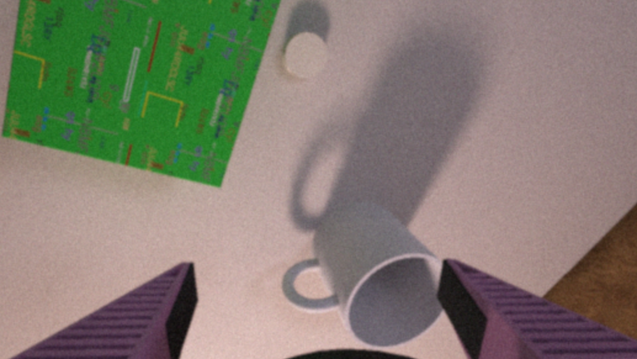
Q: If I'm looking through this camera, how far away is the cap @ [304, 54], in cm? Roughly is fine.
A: Approximately 26 cm.
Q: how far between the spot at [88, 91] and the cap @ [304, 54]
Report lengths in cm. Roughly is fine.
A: Straight line: 14 cm.
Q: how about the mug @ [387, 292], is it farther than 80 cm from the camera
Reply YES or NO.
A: NO
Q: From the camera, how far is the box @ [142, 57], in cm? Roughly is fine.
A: Its depth is about 16 cm.
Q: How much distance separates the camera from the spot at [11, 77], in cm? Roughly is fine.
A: About 15 cm from the camera.
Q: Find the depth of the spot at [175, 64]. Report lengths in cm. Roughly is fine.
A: It's roughly 17 cm from the lens.
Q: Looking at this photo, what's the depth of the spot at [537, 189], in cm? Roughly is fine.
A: Depth: 39 cm.
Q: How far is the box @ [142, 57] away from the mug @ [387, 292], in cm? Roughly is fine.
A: 28 cm
